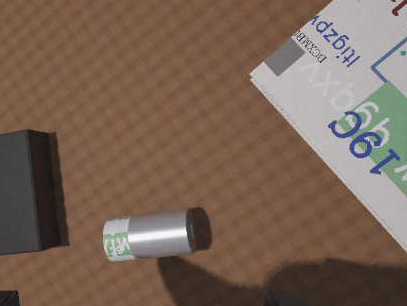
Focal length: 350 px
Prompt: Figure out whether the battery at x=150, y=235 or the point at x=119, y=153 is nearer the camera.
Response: Looks like the battery at x=150, y=235.

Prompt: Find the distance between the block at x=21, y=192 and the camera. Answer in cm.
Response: Roughly 21.0 cm.

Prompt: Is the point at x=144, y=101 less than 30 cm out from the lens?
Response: Yep

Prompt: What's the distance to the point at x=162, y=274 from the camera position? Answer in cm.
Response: Maybe 21.7 cm.

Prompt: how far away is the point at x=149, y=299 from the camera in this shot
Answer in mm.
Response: 217 mm or so.

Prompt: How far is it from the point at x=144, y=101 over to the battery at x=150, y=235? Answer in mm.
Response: It's about 85 mm.

